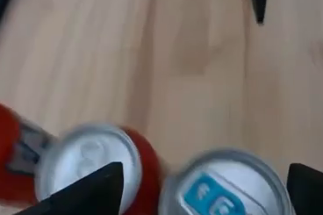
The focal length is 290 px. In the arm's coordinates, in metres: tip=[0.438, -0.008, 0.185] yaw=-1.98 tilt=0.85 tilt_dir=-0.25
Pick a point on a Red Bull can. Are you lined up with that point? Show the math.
Red Bull can: at (225, 209)
Where the gripper would land if lowered vertically: (211, 184)
Gap right in the picture ~ 0.005 m
Gap up in the picture ~ -0.010 m
Picture right, in the arm's axes = (cos(yaw), sin(yaw)) = (cos(-1.98), sin(-1.98)) = (-0.398, -0.917)
Picture up, in the arm's axes = (-sin(yaw), cos(yaw)) = (0.917, -0.398)
Move = gap right * picture right + gap up * picture up = 0.005 * (-0.398, -0.917) + (-0.010) * (0.917, -0.398) = (-0.011, -0.001) m
Target = tip + move = (0.438, -0.008) + (-0.011, -0.001) = (0.427, -0.009) m
Length of the move = sqrt((-0.011)**2 + (-0.001)**2) = 0.011 m
Lined up (within 0.02 m)? 0.011 < 0.02, so yes
